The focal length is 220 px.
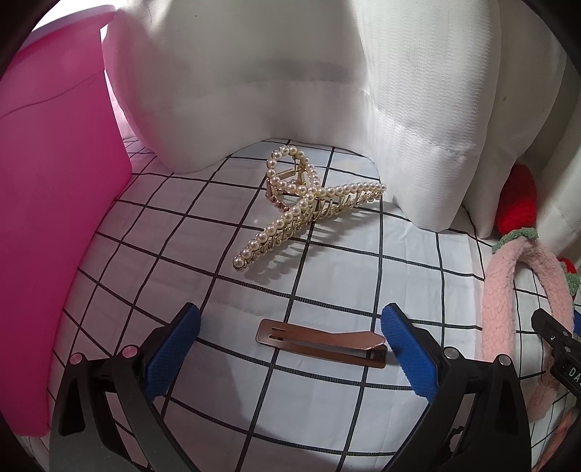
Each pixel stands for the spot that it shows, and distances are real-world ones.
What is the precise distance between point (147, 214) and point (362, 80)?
0.210m

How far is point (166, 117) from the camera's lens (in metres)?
0.143

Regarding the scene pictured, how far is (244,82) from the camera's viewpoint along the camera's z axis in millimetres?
163

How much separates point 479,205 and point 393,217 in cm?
8.2

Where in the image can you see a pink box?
[53, 218]

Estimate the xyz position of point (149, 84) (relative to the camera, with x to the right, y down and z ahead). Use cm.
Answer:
(-11.3, -12.7, 11.7)

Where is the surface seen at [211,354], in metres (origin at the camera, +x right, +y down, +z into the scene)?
(-0.041, 0.058, 0.101)

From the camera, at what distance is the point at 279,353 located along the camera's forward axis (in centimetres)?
10.2

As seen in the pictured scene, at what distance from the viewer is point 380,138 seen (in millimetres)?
140

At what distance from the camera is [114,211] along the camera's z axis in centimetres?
16.0

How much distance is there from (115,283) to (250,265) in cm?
10.3

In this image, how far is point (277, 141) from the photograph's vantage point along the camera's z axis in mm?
214

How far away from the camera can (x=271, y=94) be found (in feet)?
0.583

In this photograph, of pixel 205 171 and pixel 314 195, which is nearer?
pixel 314 195

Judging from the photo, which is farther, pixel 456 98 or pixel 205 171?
pixel 205 171

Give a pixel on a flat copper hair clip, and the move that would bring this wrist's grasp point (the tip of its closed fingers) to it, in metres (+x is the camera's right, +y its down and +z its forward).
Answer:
(321, 342), offset (0.016, 0.016, -0.027)

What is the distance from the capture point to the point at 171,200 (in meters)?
0.164

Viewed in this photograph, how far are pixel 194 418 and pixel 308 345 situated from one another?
2.88 inches

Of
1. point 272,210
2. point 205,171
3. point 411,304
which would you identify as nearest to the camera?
point 411,304
